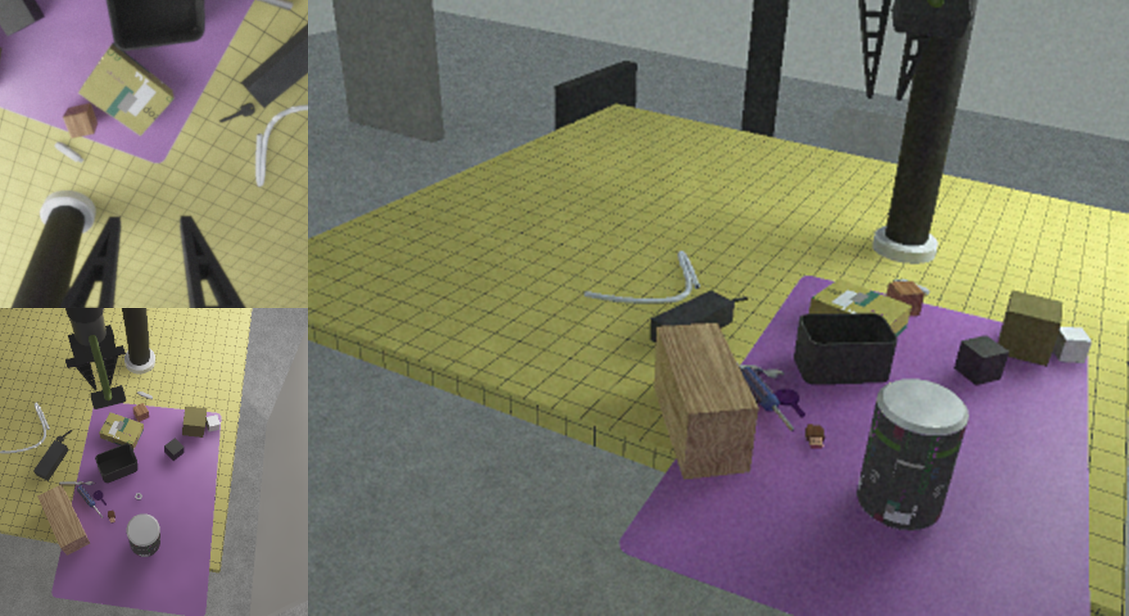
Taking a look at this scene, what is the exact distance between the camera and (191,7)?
1.077ft

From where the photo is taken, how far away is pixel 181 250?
559 mm

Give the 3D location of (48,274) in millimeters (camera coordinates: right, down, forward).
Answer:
(-131, 149, 351)

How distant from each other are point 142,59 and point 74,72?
0.297 feet

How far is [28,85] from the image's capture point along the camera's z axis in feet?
1.234

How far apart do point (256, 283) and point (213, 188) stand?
0.291 m

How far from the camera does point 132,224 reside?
1.702ft

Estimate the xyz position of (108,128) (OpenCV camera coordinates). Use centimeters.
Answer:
(-6.6, -3.7, 41.3)

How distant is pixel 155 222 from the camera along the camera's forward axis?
516 mm

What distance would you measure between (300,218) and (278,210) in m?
0.048

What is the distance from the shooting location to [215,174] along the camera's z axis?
0.461m

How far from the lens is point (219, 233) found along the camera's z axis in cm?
53.5

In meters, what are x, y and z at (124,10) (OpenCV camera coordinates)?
(-0.034, -0.167, 0.328)

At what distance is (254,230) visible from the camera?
1.749 feet

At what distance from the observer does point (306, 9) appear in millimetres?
335
